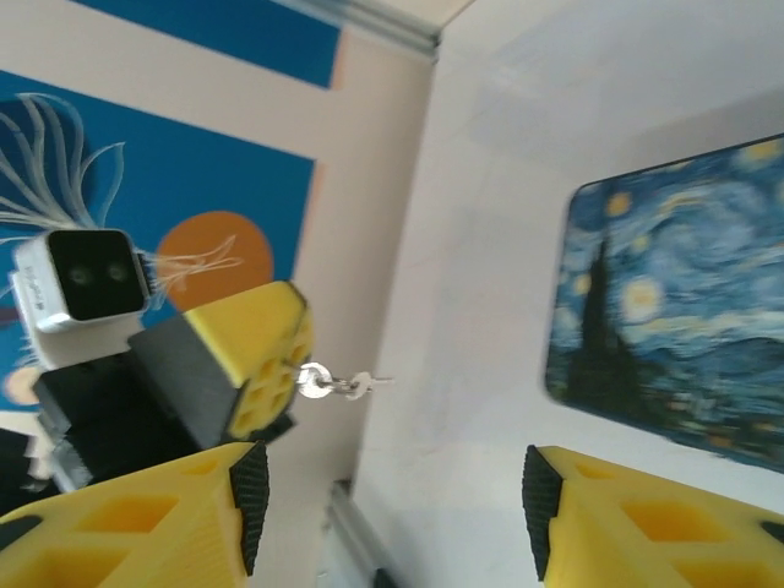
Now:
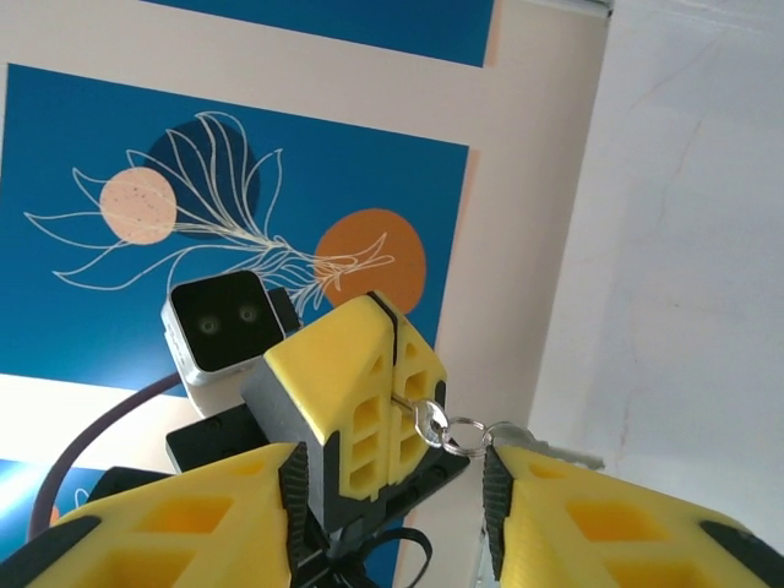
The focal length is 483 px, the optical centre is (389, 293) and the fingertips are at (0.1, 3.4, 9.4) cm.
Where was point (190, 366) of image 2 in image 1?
[52, 312]
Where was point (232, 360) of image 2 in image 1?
[100, 313]
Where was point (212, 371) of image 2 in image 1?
[80, 320]
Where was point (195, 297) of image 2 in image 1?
[67, 246]
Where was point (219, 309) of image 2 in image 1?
[90, 263]
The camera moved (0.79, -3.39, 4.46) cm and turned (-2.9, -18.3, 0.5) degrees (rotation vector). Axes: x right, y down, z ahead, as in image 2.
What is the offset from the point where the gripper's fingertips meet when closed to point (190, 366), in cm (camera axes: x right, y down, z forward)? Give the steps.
Same point in image 1: (52, 312)
Lens distortion: small
With the camera's turn undone = (52, 312) rotated by (2.9, 18.3, -0.5) degrees = (245, 288)
Parallax in y = 288 - 366 = -78 px
Pixels from centre = 288 - 293 = -5 px
Depth = (focal length * move down - pixels from centre * move ahead) / parallax = (483 * (-3.39) - (-5) * 4.46) / (-78) = (-1637.37 - (-22.3)) / (-78) = -1615.07 / (-78) = 20.7 cm
Right of the camera = (x - centre x) * depth / focal length = (190 - 389) * 20.7 / 483 = -8.5 cm
Down from the camera = (y - centre y) * depth / focal length = (366 - 293) * 20.7 / 483 = 3.1 cm
From the fingertips = (right, down, depth) - fingertips = (-8.5, 3.1, 20.7) - (0.1, 3.4, 9.4) = (-8.6, -0.3, 11.3) cm
Would closing now pinch that exact spot? no
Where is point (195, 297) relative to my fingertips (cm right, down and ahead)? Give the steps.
Same point in image 1: (67, 246)
Lens distortion: small
With the camera's turn undone = (67, 246) rotated by (2.9, 18.3, -0.5) degrees = (255, 231)
Parallax in y = 231 - 297 = -66 px
Pixels from centre = 231 - 293 = -62 px
Depth = (focal length * move down - pixels from centre * move ahead) / parallax = (483 * (-3.39) - (-62) * 4.46) / (-66) = (-1637.37 - (-276.52)) / (-66) = -1360.85 / (-66) = 20.6 cm
Right of the camera = (x - centre x) * depth / focal length = (195 - 389) * 20.6 / 483 = -8.3 cm
Down from the camera = (y - centre y) * depth / focal length = (297 - 293) * 20.6 / 483 = 0.2 cm
From the fingertips = (right, down, depth) - fingertips = (-8.3, 0.2, 20.6) - (0.1, 3.4, 9.4) = (-8.4, -3.2, 11.2) cm
Would closing now pinch that exact spot? no
